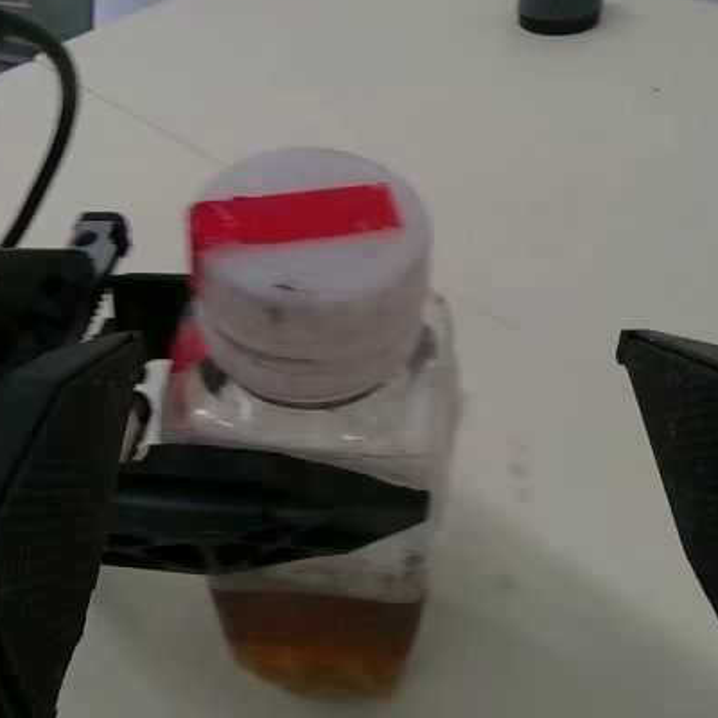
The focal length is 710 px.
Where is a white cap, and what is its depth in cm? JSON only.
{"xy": [309, 318], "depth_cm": 9.8}
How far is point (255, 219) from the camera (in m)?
0.105
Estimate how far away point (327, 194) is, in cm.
10.7
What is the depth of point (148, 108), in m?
0.530
